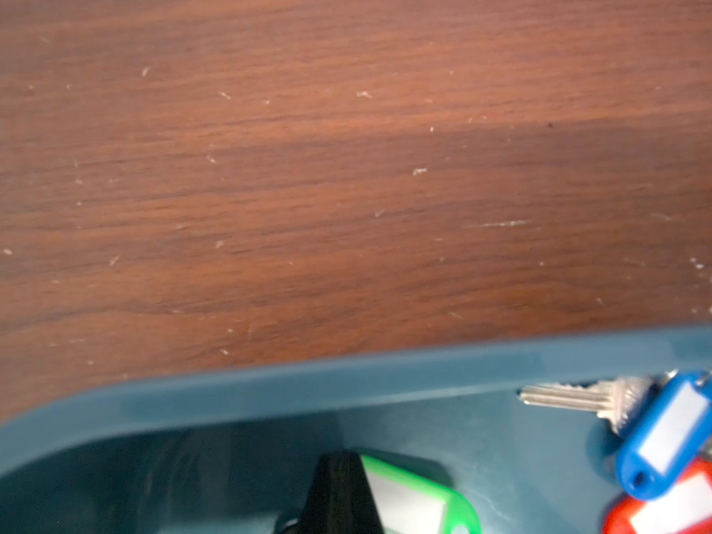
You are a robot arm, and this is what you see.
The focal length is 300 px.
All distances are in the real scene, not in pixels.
the spot at (465, 217) ↔ the spot at (395, 103) distance	46 mm
the spot at (236, 99) camera depth	105 mm
the spot at (186, 188) range from camera	100 mm
depth of the spot at (465, 217)	114 mm
